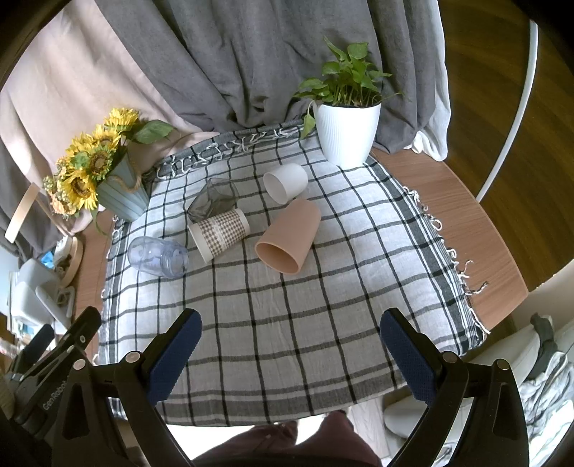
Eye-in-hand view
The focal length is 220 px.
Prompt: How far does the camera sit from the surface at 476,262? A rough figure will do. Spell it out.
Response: Thirty-one centimetres.

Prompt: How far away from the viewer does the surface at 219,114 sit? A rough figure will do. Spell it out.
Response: Forty-six centimetres.

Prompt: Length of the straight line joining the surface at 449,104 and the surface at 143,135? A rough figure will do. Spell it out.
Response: Seventy-two centimetres.

